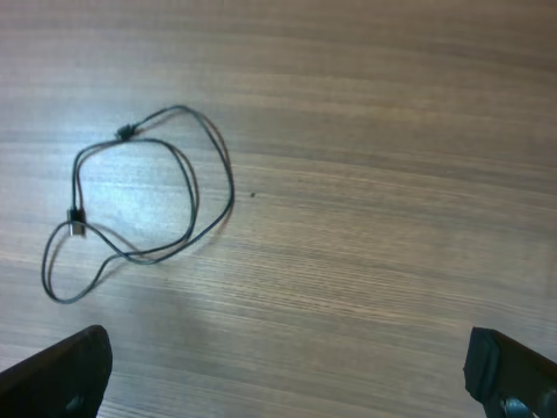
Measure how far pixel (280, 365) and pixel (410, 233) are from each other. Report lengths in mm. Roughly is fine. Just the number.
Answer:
184
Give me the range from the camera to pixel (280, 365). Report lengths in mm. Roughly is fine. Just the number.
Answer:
375
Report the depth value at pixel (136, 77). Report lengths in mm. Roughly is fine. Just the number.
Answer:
435
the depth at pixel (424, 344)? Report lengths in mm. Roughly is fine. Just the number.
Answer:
357
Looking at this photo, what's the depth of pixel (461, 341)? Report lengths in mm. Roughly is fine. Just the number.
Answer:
353
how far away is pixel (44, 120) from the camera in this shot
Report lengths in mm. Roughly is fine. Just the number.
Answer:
445
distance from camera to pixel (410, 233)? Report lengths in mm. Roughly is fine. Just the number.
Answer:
371
